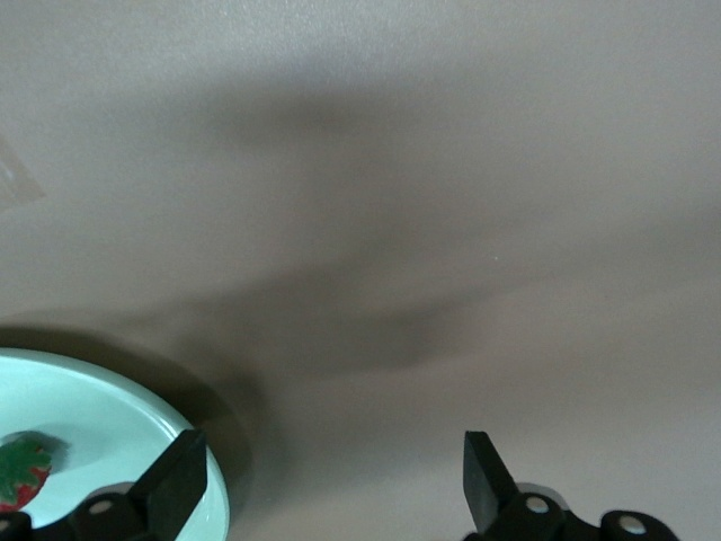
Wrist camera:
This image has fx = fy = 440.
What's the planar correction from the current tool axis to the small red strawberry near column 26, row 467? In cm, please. left by 15.2 / down by 3.4
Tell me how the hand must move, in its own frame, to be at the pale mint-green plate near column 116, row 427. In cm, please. left by 11.8 / down by 2.2 / forward by 5.9
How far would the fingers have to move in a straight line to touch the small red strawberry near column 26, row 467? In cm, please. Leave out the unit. 16.1
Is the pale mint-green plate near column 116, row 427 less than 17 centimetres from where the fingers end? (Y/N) Y.
